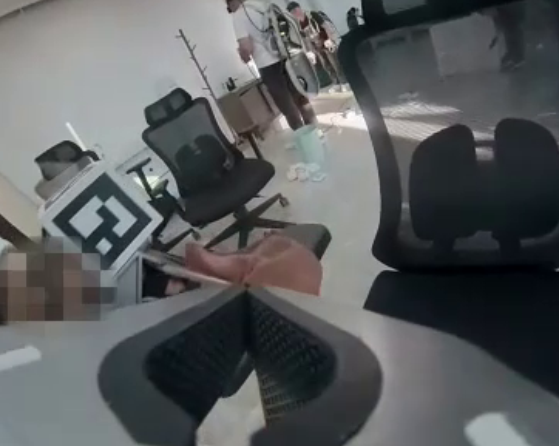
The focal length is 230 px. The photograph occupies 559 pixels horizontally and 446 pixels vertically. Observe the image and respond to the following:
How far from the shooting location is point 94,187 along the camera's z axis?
14.2cm

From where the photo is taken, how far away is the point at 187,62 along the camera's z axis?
234.1cm

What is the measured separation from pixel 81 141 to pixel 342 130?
2698mm

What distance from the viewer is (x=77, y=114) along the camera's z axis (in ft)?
5.53

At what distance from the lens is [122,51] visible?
5.882ft

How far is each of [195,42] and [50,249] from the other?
3367mm

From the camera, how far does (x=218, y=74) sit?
267.9 cm

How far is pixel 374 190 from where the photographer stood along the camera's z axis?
140.9 centimetres

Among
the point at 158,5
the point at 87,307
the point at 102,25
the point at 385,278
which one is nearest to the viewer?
the point at 87,307

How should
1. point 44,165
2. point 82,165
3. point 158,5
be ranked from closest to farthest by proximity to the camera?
point 44,165
point 82,165
point 158,5

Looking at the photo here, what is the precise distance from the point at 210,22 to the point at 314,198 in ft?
9.78

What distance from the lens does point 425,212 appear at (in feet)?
1.51

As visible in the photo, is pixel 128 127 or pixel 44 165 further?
pixel 128 127

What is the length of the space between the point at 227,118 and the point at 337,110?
147.4 cm

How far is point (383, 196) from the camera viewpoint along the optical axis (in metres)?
0.49

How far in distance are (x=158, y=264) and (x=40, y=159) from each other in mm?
1761

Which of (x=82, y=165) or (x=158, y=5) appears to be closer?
(x=82, y=165)

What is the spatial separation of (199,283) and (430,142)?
0.48 metres

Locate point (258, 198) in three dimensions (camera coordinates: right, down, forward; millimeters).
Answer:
(-165, -194, 1850)

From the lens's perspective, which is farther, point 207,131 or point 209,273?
point 207,131

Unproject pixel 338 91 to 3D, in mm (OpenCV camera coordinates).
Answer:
(974, -1998, 3224)

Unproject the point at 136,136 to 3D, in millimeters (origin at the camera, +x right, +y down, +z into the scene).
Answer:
(-1574, -900, 2158)

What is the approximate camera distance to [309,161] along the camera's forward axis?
1.87 metres
